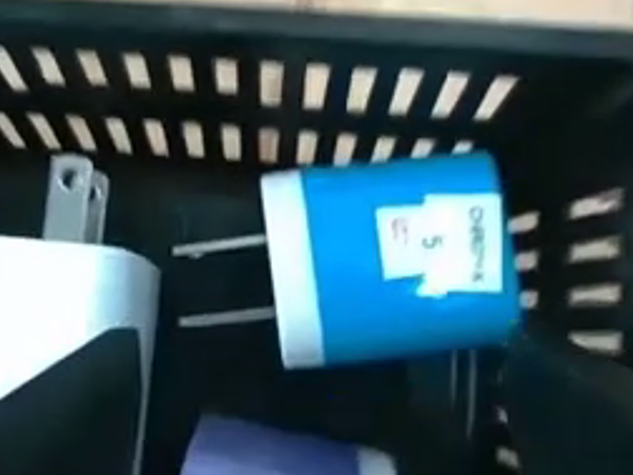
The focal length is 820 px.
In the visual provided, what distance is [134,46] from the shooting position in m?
0.115

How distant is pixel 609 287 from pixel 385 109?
0.043m

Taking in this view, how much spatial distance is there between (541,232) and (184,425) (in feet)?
0.247

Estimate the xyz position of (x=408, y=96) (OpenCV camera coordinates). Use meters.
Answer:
(0.015, -0.023, 0.132)

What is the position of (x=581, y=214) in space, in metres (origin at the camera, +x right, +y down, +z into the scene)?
(0.042, -0.004, 0.132)

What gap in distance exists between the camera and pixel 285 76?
122 mm

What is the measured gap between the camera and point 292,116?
0.134 metres

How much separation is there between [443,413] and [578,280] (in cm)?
4.5

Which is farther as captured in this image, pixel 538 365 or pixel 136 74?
pixel 136 74

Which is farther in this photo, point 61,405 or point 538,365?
point 538,365

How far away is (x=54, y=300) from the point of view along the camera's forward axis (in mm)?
119

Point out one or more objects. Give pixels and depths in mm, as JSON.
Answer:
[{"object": "black basket", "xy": [624, 134], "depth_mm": 119}]

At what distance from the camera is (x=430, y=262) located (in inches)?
5.00

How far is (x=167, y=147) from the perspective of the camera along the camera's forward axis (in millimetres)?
150

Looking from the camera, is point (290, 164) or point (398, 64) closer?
point (398, 64)

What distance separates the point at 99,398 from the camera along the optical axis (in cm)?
8.4

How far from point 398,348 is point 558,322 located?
0.026m

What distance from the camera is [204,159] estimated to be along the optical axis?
0.503 feet
